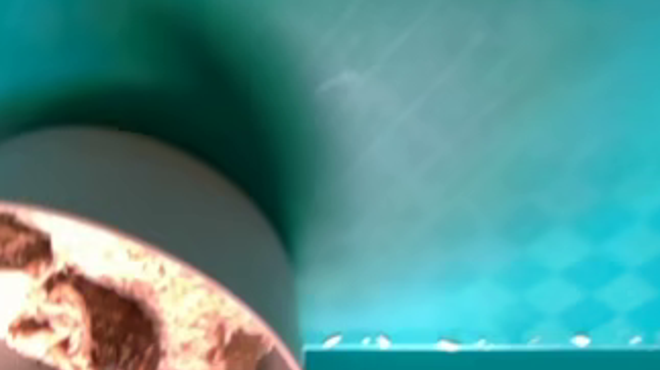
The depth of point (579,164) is 154 mm.
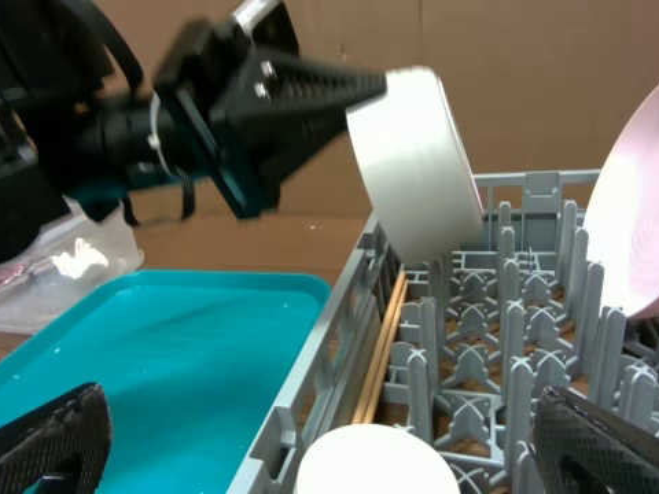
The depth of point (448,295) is 378 mm.
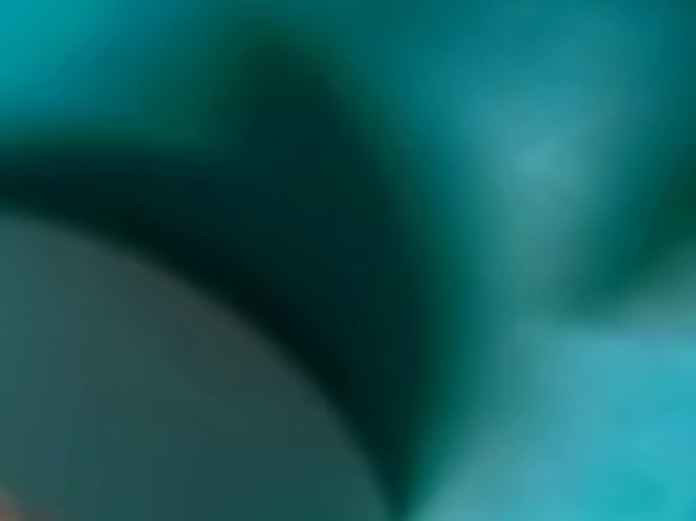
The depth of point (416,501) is 135 mm.
